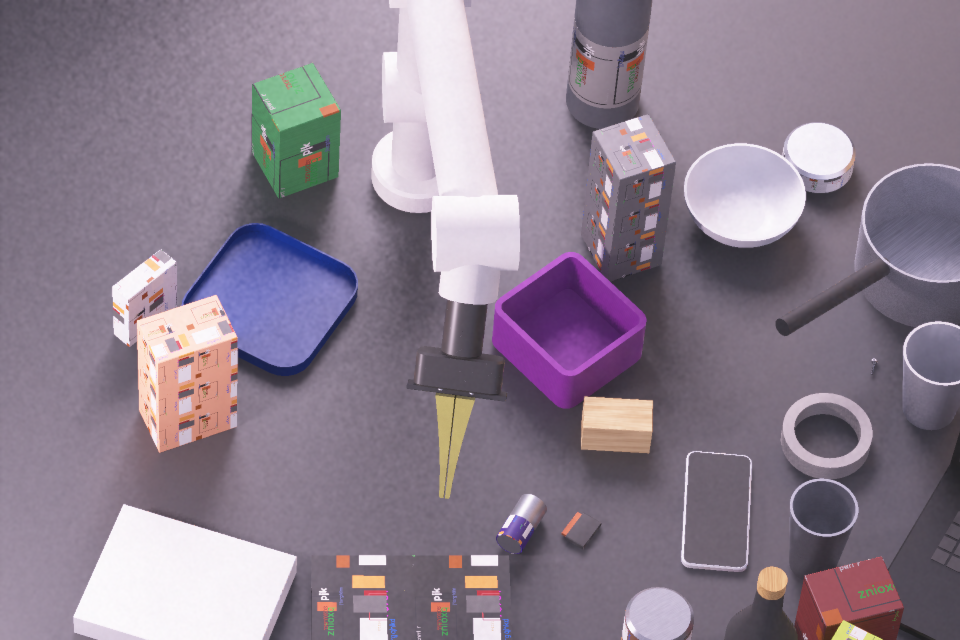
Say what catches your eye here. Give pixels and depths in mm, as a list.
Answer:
- can [820,156]: 5155 mm
- battery [521,524]: 4842 mm

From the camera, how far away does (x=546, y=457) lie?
16.186 feet

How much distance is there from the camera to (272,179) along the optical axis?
16.793 ft

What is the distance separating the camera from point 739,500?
4903 millimetres

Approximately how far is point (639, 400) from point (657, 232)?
21.9 centimetres

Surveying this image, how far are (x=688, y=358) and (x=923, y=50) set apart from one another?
0.550 meters

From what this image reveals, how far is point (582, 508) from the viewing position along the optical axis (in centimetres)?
489.6

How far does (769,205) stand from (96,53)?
2.699 feet

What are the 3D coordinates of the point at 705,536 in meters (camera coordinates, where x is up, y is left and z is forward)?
(-0.240, -0.250, 4.873)

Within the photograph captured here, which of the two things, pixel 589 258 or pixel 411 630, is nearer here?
pixel 411 630

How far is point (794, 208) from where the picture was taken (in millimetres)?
5121

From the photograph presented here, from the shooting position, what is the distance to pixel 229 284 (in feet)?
16.554

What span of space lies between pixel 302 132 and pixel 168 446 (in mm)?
407

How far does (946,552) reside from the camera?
487.2 cm

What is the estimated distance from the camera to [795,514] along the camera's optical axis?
4.817m

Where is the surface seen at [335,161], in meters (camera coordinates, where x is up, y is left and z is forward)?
(0.185, 0.169, 5.117)

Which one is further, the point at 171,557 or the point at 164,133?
the point at 164,133
